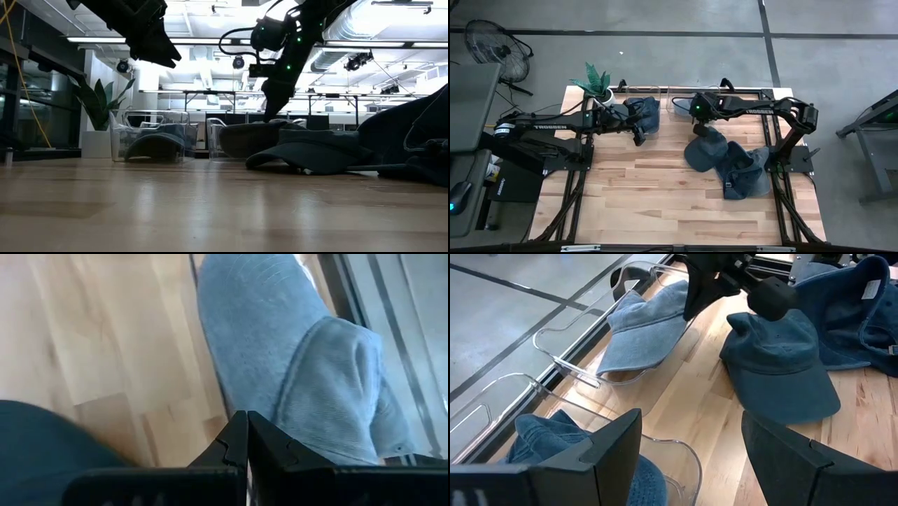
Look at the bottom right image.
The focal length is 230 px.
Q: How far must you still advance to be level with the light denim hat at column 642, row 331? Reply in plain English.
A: The axial distance from the jaws to the light denim hat at column 642, row 331 is 24.6 centimeters.
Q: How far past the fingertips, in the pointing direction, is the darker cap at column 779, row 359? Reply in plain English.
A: In the gripper's forward direction, the gap from the tips to the darker cap at column 779, row 359 measures 22.2 centimeters.
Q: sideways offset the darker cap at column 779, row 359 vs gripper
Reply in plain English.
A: Laterally, the darker cap at column 779, row 359 lies away from the gripper tips by 13.9 centimeters right.
